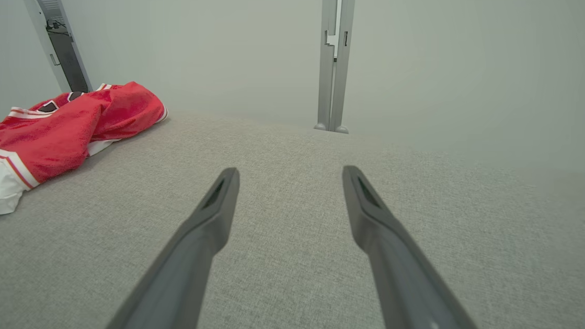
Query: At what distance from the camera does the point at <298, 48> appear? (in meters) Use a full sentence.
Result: The distance from the camera to the point at <298, 48> is 0.717 m.
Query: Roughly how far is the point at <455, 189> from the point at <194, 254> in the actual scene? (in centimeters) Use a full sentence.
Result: The segment joining the point at <455, 189> and the point at <194, 254> has a length of 33.1 cm.
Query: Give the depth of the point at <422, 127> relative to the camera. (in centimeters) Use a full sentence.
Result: The distance from the camera to the point at <422, 127> is 72.0 cm.
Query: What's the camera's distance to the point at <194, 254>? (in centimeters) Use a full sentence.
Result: Along the camera's viewing axis, the point at <194, 254> is 7.2 cm out.
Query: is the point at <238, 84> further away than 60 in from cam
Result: no
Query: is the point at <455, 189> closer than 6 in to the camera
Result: no
